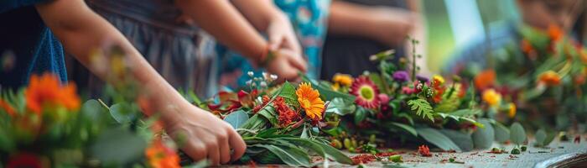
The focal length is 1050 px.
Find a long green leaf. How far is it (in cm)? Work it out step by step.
Location: (438, 139)
Edge pixels: (417, 128), (460, 150)
Size in the image = √((460 - 417)² + (150 - 128)²) = 48 px
Real size ≈ 8.4 cm
Depth = focal length × real size / size in the image = 1050 × 8.4 / 48 = 183.8 cm
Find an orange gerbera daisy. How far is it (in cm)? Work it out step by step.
Location: (50, 93)
Edge pixels: (25, 90), (79, 97)
Size in the image = √((79 - 25)² + (97 - 90)²) = 54 px
Real size ≈ 6.2 cm
Depth = focal length × real size / size in the image = 1050 × 6.2 / 54 = 120.6 cm
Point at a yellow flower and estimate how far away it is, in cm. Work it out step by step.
Location: (310, 101)
Edge pixels: (301, 83), (319, 119)
Size in the image = √((319 - 301)² + (119 - 83)²) = 40 px
Real size ≈ 6.2 cm
Depth = focal length × real size / size in the image = 1050 × 6.2 / 40 = 162.8 cm
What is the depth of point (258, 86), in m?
1.820
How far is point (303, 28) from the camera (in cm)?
255.6
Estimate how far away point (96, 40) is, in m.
1.493
